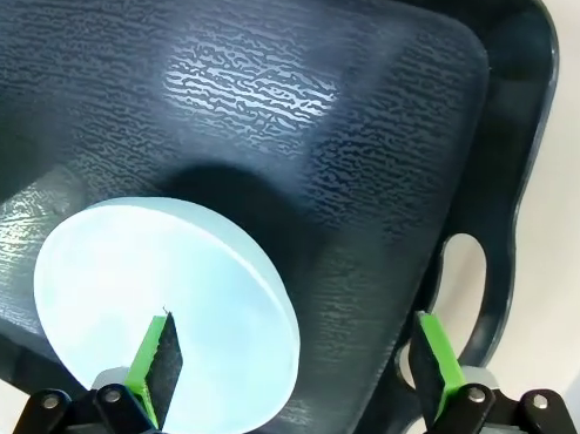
How much distance lies between the surface at (46,429) and the surface at (268,192), point to point (cm)? Digits only. 13.0
At what distance from the camera does the surface at (45,113) appear (cm)? Digits only. 18.4
What's the distance to the surface at (46,429) from the camera position (cm)? Digits only. 7.5
what depth is the surface at (574,197) at
In cm, please. Digits only. 16.4
Estimate the distance from the camera to the surface at (174,337). In cm, please. Digits only. 14.3
depth of the surface at (322,151)
In cm, please. Digits only. 17.2
